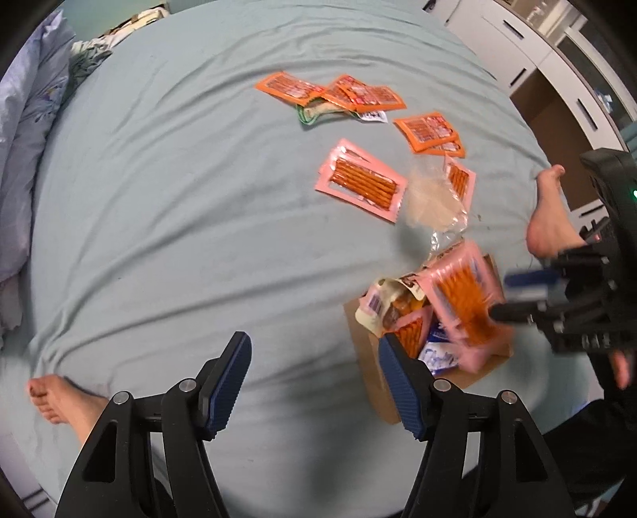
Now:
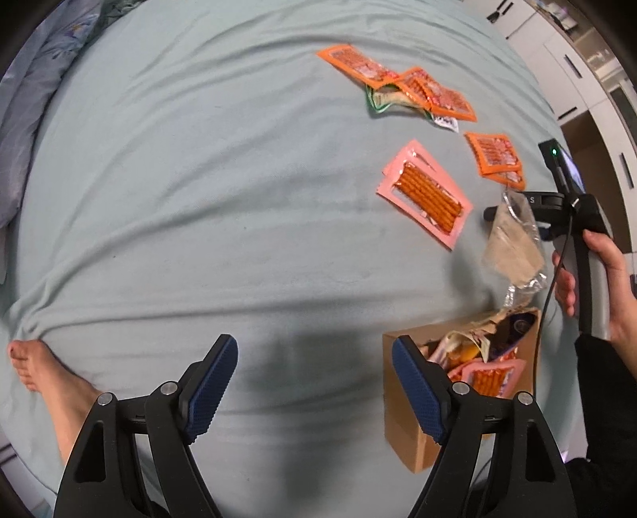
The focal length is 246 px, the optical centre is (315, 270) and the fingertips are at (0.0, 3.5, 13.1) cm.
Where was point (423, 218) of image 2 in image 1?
[360, 201]
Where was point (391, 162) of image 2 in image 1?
[325, 162]
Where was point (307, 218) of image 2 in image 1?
[262, 220]
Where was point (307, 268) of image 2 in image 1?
[268, 259]
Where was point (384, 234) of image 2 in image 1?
[328, 220]
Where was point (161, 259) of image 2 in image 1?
[155, 273]
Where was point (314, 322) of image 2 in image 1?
[280, 301]
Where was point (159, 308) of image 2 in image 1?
[157, 312]
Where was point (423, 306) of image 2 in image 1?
[377, 274]
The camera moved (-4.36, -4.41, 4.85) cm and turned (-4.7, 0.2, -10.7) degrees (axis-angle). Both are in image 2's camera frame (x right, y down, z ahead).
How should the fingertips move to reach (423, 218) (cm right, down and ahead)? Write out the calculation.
Same point in image 1: (360, 201)
Lens distortion: too large to triangulate
Estimated depth ≈ 24.6 cm
Right of the camera ≈ 11.8 cm
Down from the camera ≈ -5.8 cm
From the fingertips = (right, down, depth) - fingertips = (11.8, -5.8, 24.6) - (0.0, 3.5, 13.1) = (11.8, -9.3, 11.5) cm
Between the fingers? no
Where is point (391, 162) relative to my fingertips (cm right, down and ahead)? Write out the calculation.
Same point in image 1: (325, 162)
Lens distortion: too large to triangulate
Estimated depth ≈ 24.6 cm
Right of the camera ≈ 8.5 cm
Down from the camera ≈ -12.1 cm
From the fingertips = (right, down, depth) - fingertips = (8.5, -12.1, 24.6) - (0.0, 3.5, 13.1) = (8.5, -15.6, 11.5) cm
Between the fingers? no
